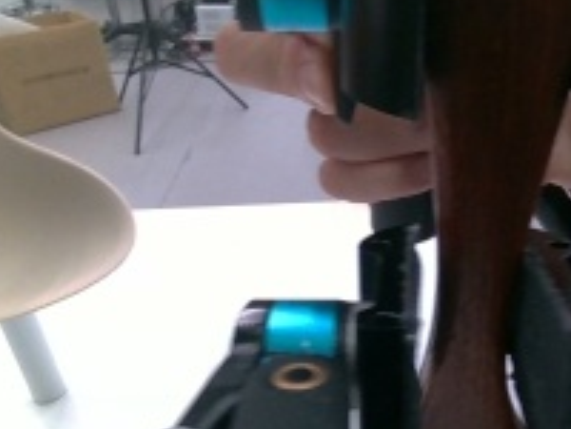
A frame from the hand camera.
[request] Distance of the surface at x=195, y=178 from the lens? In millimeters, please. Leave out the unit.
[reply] 2192
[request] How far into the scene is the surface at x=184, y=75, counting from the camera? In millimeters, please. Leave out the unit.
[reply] 3198
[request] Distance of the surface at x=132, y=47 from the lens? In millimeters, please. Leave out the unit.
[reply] 3537
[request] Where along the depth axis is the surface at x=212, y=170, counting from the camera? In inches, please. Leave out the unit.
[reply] 88.3
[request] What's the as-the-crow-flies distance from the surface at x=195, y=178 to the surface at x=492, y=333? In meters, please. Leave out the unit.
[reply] 2.133
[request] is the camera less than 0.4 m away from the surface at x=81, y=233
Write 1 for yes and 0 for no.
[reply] 1
